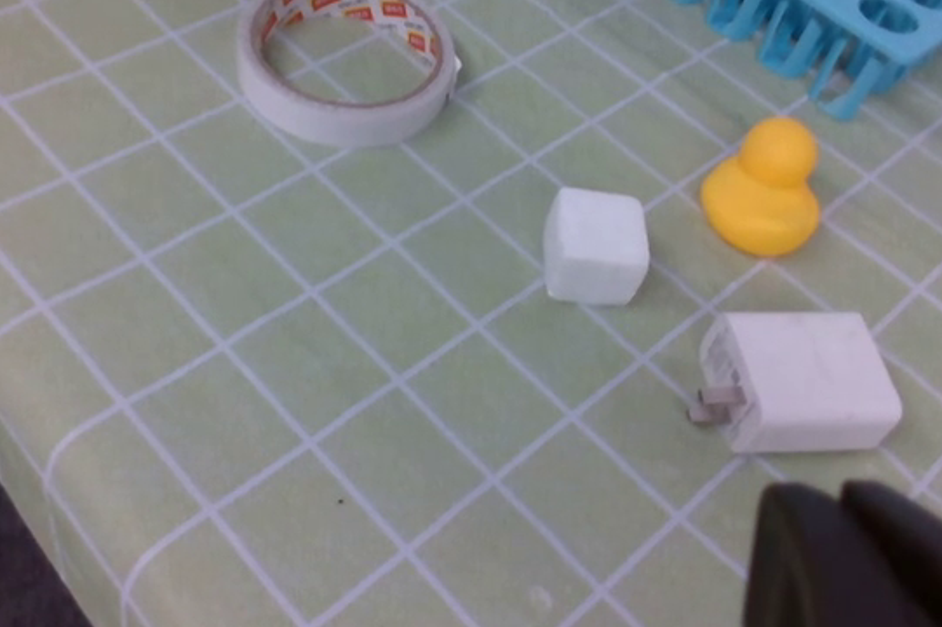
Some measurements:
**Question:** In a Ken Burns effect going from the white cube at (594, 241) to the yellow rubber duck, does the view drift right or left?
A) left
B) right
**Answer:** B

**Question:** If the photo were a map with north at the top, would the white plug adapter be north of the yellow rubber duck?
A) yes
B) no
**Answer:** B

**Question:** Told to pick the object farther left in the photo, which should the robot choose: the yellow rubber duck or the white cube at (594, 241)?
A) the yellow rubber duck
B) the white cube
**Answer:** B

**Question:** Looking at a transparency of this image from its reverse side, is the white plug adapter to the left or right?
A) right
B) left
**Answer:** B

